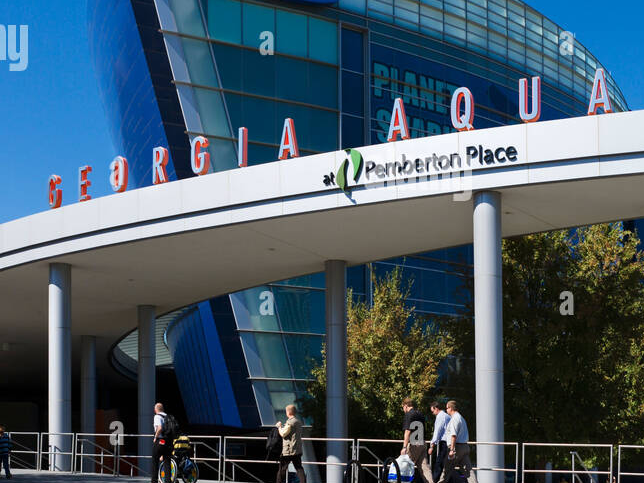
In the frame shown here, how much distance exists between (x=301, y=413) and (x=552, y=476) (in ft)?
28.0

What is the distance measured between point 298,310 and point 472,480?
24812 mm

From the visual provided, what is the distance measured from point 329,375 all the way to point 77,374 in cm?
4241

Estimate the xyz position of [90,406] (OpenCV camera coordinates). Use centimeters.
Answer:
(-859, 615, 4249)

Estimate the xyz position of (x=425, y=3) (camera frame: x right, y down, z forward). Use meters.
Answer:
(5.29, -12.19, 56.44)

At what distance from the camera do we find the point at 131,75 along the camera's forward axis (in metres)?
50.8

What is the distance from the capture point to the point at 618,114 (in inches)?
817

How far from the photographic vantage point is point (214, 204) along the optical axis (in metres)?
25.9

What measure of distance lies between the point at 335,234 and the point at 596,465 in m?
11.1

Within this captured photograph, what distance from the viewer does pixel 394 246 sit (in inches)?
1135

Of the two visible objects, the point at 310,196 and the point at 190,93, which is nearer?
the point at 310,196

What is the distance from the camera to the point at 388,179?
23.1 metres

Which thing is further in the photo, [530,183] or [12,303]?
[12,303]

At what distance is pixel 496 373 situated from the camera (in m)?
22.5

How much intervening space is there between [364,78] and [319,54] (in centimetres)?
265

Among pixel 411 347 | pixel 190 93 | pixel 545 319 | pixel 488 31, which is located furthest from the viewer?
pixel 488 31

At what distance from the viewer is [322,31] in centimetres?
5161

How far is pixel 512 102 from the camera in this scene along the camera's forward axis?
58990 mm

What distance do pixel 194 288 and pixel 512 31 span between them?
102 ft

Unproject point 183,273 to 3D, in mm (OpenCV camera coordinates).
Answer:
(-4055, 936, 33248)

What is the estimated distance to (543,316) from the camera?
3039 centimetres

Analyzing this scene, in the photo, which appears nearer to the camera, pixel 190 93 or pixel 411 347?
pixel 411 347

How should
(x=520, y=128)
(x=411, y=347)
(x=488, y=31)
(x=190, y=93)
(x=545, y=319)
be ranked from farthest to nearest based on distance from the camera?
(x=488, y=31) → (x=190, y=93) → (x=411, y=347) → (x=545, y=319) → (x=520, y=128)
